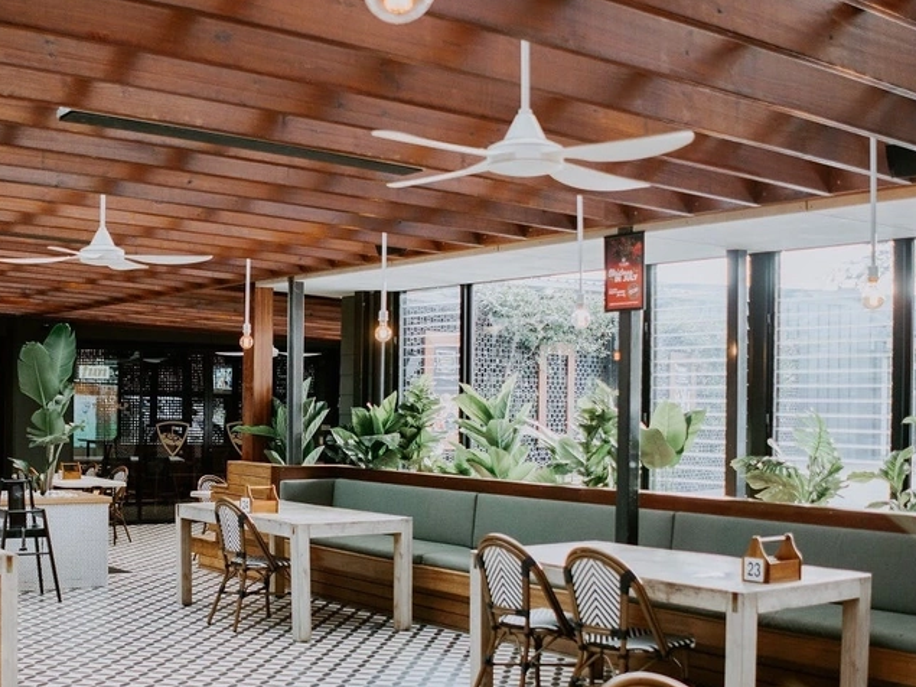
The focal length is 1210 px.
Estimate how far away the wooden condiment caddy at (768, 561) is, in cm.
574.6
